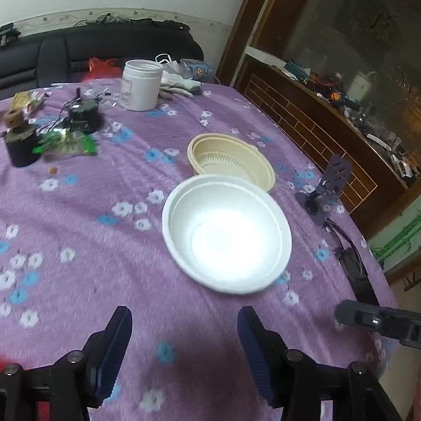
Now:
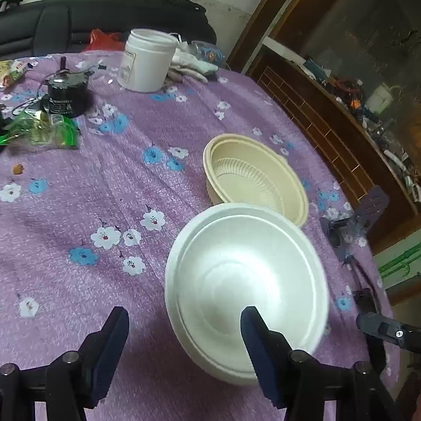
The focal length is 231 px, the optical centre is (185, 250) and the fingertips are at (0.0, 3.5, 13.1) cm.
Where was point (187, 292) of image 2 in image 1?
[181, 240]
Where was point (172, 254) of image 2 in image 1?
[164, 212]
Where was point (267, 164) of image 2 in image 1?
[242, 153]
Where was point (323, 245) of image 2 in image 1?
[297, 210]
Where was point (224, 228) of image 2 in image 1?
[203, 193]
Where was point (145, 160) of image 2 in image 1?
[147, 159]
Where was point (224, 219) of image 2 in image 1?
[201, 186]
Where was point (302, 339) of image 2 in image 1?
[272, 267]
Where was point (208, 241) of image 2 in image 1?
[191, 203]
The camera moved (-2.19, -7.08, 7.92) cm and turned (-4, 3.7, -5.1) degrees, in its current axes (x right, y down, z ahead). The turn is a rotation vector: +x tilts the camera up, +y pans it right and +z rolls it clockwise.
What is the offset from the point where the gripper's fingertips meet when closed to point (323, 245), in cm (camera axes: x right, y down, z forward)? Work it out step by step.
Same point in image 1: (297, 210)
Lens distortion: too large to triangulate
Depth by eye ≈ 29.2 cm
Right of the camera ≈ 20.0 cm
Down from the camera ≈ -0.6 cm
Offset = (right, down, depth) − fingertips = (20.0, -0.6, 29.2) − (0.0, 3.5, 13.1) = (20.0, -4.1, 16.1) cm
Between the fingers? no
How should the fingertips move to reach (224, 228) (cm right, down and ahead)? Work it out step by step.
Same point in image 1: (203, 193)
Lens distortion: small
Without the rotation = (203, 193) rotated by (4, -3.7, 5.1) degrees = (194, 177)
Disparity in y = 177 − 228 = -51 px
Pixels from centre = 177 − 250 = -73 px
Depth = (focal length × move down − pixels from centre × move ahead) ÷ disparity = (231 × (-7.08) − (-73) × 7.92) ÷ (-51) = (-1635.48 − (-578.16)) ÷ (-51) = -1057.32 ÷ (-51) = 20.7 cm
Right of the camera = (x − centre x) × depth ÷ focal length = (224 − 185) × 20.7 ÷ 231 = 3.5 cm
Down from the camera = (y − centre y) × depth ÷ focal length = (228 − 250) × 20.7 ÷ 231 = -2.0 cm
Offset = (right, down, depth) − fingertips = (3.5, -2.0, 20.7) − (0.0, 3.5, 13.1) = (3.5, -5.5, 7.6) cm
Between the fingers? no
